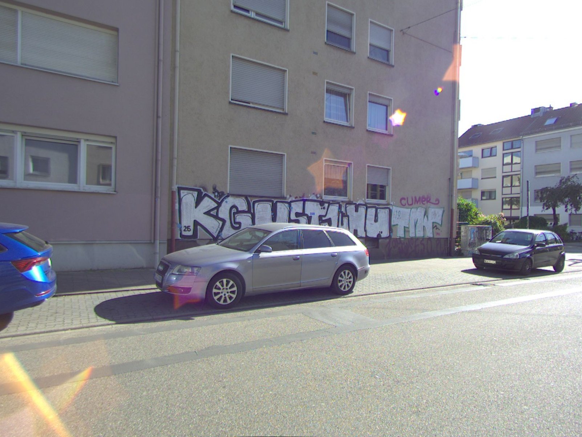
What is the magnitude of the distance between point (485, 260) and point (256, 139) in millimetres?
8607

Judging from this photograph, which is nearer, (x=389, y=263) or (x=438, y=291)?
(x=438, y=291)

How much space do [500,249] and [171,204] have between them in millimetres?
10576

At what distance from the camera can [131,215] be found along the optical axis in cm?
952

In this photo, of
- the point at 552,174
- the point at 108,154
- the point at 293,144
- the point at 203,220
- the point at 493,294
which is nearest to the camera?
the point at 493,294

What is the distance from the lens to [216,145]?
1087 centimetres

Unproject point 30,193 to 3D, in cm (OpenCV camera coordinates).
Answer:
(-621, -57, 827)

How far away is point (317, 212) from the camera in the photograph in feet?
42.5

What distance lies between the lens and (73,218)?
877 cm

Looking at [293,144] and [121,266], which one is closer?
[121,266]

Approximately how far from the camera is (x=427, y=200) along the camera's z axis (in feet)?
53.6

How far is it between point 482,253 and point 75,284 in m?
12.0

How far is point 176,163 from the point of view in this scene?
1022cm

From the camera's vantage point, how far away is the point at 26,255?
492 cm

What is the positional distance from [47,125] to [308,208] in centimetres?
801

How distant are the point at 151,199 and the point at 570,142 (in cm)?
4793

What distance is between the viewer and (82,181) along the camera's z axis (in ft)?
29.9

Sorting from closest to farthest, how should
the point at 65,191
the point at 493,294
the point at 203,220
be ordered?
the point at 493,294
the point at 65,191
the point at 203,220

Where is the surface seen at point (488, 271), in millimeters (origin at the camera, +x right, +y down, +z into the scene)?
(6360, 1656, 11842)

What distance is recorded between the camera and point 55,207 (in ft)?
28.1

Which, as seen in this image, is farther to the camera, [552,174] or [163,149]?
[552,174]

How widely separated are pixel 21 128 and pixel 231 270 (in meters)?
6.37

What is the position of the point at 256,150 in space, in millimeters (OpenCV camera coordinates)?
(-1154, -2124, 11744)
